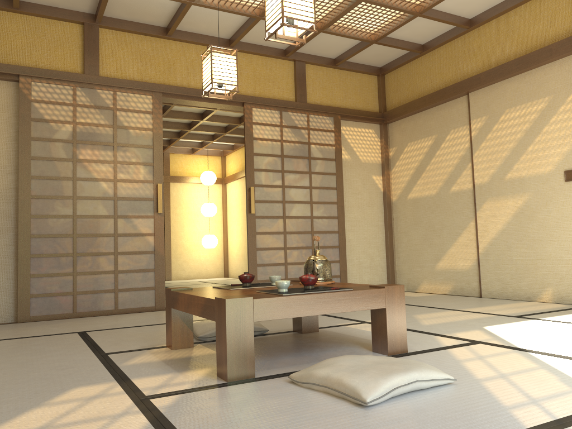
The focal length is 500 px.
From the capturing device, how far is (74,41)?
4.93 m

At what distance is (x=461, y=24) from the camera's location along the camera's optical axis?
5286mm

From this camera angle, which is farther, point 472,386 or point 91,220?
point 91,220

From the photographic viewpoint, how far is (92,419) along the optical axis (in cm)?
168

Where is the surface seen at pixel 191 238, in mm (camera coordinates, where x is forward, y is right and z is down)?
(11424, -2171, 547)

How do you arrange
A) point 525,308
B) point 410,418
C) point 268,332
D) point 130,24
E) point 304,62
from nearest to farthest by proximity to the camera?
1. point 410,418
2. point 268,332
3. point 525,308
4. point 130,24
5. point 304,62

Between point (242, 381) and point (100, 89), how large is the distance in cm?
380

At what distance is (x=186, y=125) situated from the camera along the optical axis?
9.32 m

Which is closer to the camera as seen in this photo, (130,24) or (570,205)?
(570,205)

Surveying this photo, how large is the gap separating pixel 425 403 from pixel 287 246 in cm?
408

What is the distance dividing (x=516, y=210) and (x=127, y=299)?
396 centimetres

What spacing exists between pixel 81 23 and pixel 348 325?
393cm

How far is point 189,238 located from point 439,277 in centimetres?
685

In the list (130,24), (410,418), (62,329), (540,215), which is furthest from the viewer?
(130,24)

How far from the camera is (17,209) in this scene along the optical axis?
15.0 feet

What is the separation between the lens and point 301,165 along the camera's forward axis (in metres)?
5.94

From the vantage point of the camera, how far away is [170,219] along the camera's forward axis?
11.2m

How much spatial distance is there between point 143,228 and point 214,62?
6.47 feet

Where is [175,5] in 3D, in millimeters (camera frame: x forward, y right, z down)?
(4854, -1081, -2050)

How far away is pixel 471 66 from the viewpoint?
5431 mm

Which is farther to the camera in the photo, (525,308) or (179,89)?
(179,89)

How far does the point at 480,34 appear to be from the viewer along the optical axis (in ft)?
17.5

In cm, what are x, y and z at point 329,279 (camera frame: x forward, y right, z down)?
(301, 27, 39)
